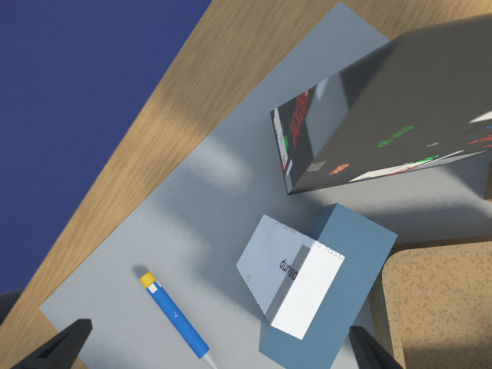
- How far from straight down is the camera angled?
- 8°
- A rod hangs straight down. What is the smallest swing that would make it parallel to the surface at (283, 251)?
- 20°
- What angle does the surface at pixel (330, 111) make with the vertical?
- 0°
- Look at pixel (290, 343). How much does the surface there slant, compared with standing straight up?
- 90°
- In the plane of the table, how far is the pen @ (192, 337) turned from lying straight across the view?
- 49°
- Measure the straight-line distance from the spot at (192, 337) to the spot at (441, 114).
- 0.21 m
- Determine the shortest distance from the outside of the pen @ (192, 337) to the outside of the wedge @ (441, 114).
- 0.12 m
